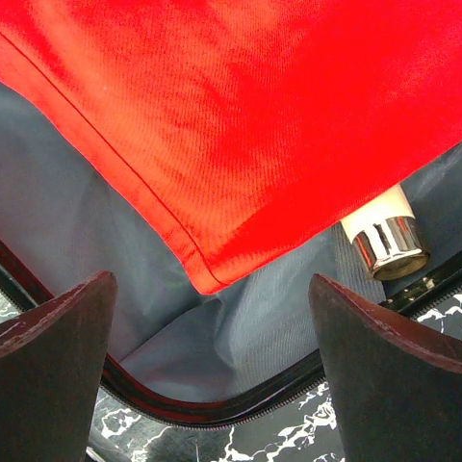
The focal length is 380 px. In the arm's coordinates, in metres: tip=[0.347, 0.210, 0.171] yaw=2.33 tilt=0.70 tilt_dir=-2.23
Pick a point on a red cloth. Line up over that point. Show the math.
Red cloth: pixel (246, 122)
Going straight down, the gripper lands at: (230, 242)
Offset right in the picture ≈ 0.009 m
Offset up in the picture ≈ 0.072 m
Picture right, in the arm's axes = (cos(yaw), sin(yaw)) = (cos(2.33), sin(2.33)) = (-0.688, 0.725)
Picture up, in the arm's axes = (-sin(yaw), cos(yaw)) = (-0.725, -0.688)
Move = offset right × picture right + offset up × picture up = 0.009 × (-0.688, 0.725) + 0.072 × (-0.725, -0.688) = (-0.058, -0.043) m
Goal = tip + move = (0.347, 0.210) + (-0.058, -0.043) = (0.289, 0.167) m
Length of the move = √((-0.058)² + (-0.043)²) = 0.072 m
Lined up before moving (within 0.02 m)? 0.072 ≥ 0.02, so no
